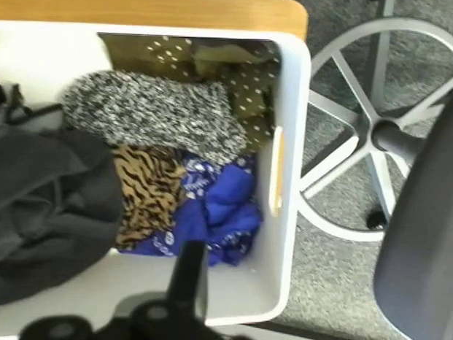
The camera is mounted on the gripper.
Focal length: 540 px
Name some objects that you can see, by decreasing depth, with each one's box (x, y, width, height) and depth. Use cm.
- blue bandana: [125, 154, 137, 112]; 61.1 cm
- tiger print cloth: [113, 145, 72, 105]; 60.9 cm
- black and white knit cloth: [61, 71, 186, 93]; 57.6 cm
- olive polka dot cloth: [101, 35, 179, 117]; 54.7 cm

